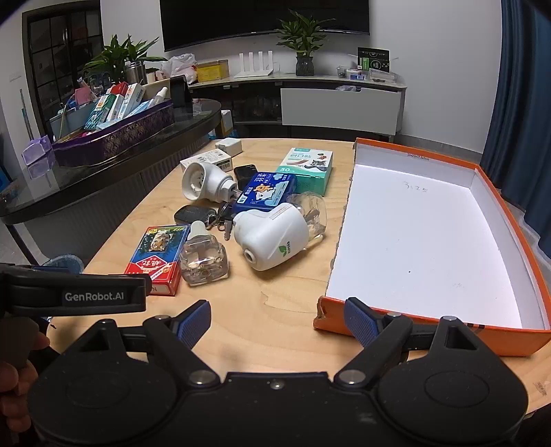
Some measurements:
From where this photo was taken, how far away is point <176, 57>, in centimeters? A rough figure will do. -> Relative to the camera, point <176, 57> sits at a depth of 126 centimeters.
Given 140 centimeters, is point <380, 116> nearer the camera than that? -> Yes.
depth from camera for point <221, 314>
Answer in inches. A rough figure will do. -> Relative to the camera, point <221, 314> sits at a depth of 9 inches.
